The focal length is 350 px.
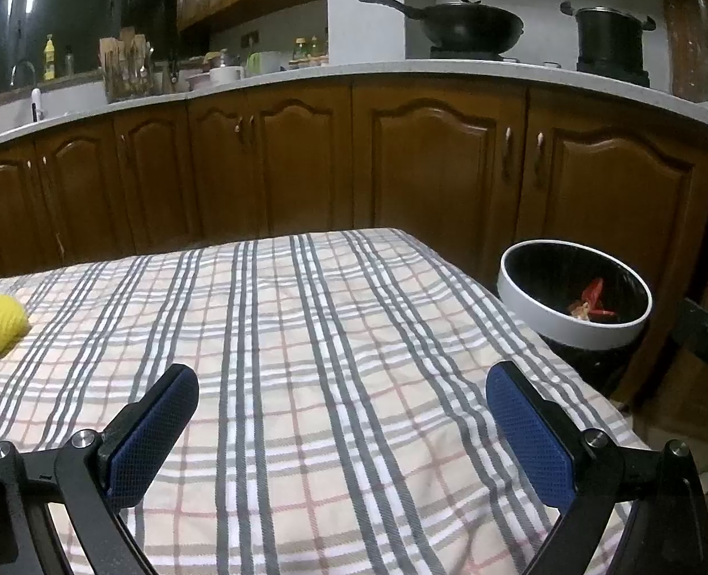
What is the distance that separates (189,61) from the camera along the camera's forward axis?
1.514 m

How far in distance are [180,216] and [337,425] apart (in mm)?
1519

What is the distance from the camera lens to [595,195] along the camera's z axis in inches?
23.00

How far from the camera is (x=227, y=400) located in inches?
9.57

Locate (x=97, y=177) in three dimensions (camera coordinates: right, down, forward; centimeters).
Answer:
(-101.6, -42.2, 107.1)

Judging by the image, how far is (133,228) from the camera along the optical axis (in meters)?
1.280

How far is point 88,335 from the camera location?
0.290 meters

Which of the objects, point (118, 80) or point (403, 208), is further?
point (118, 80)

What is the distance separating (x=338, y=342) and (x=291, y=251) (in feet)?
0.655

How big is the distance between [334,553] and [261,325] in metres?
0.225

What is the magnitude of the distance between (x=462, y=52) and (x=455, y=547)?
1.054 meters

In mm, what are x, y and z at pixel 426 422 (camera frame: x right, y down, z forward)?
(50, 93, 226)

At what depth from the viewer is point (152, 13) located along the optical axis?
1.376 m

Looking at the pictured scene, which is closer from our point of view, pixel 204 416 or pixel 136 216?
pixel 204 416

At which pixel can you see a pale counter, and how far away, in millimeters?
(527, 74), 537 millimeters

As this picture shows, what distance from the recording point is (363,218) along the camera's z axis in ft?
3.210

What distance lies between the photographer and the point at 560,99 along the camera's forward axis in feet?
1.780

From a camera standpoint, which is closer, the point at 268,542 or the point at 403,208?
the point at 268,542

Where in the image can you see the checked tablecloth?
(311, 346)
